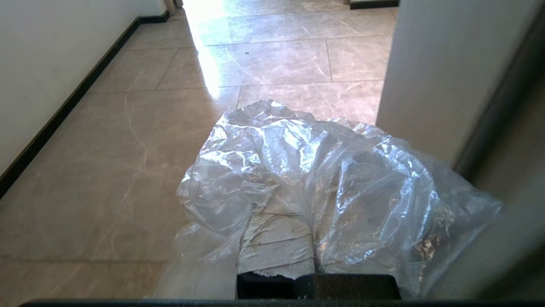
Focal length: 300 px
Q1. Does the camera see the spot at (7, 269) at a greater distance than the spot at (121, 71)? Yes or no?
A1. No

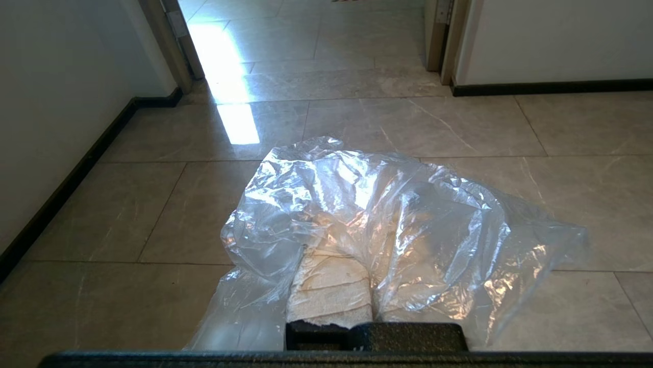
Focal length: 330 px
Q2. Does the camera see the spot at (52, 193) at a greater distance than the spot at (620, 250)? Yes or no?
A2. Yes

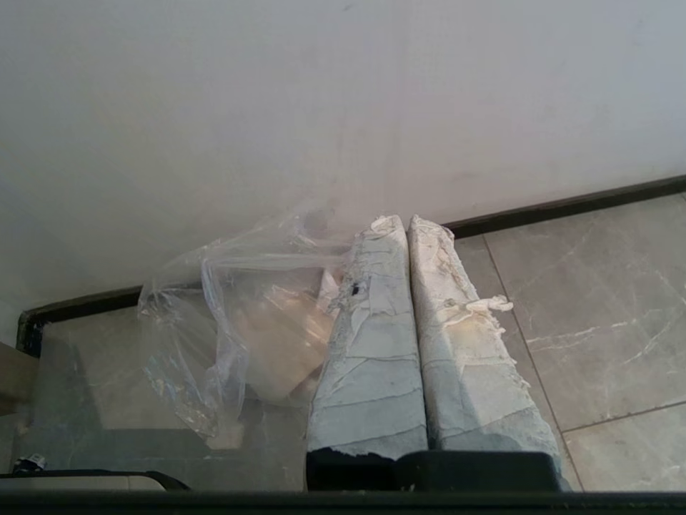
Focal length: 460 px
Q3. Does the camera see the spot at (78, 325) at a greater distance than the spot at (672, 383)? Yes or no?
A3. Yes

